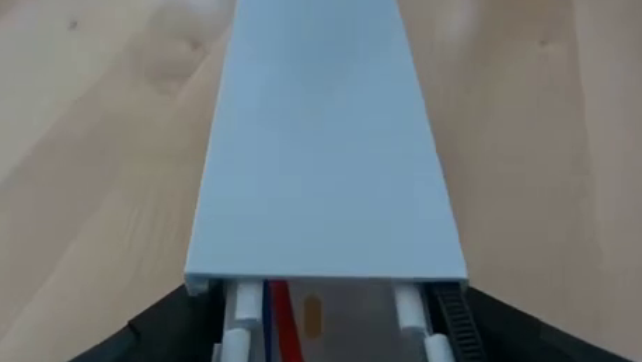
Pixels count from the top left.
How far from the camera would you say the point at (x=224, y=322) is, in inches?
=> 3.4 inches
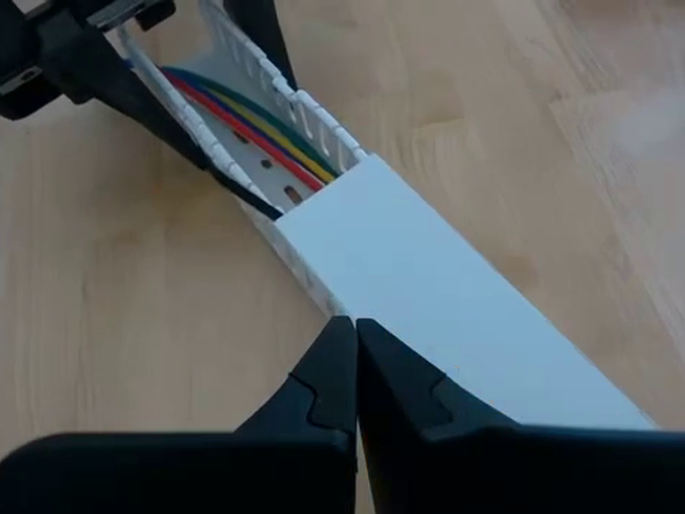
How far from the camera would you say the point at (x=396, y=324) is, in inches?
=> 6.2 inches
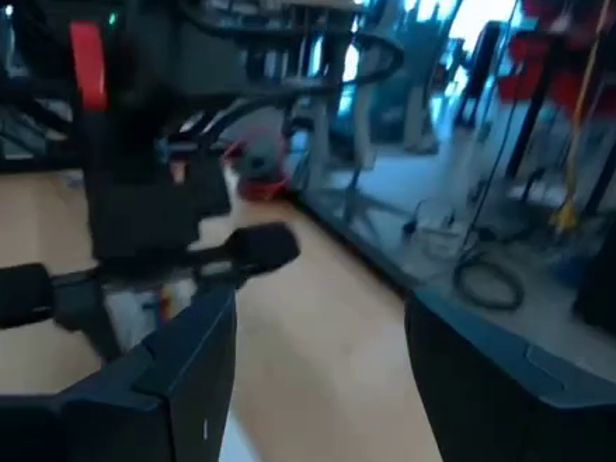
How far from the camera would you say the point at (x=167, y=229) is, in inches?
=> 9.4 inches
